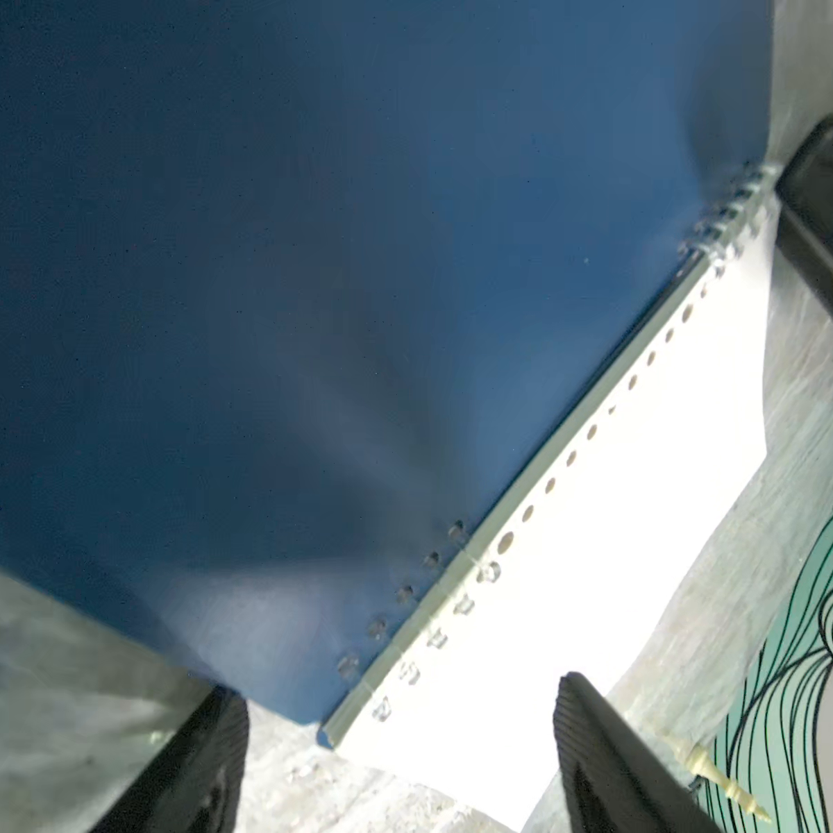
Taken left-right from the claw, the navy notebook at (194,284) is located 3.0 cm to the left.
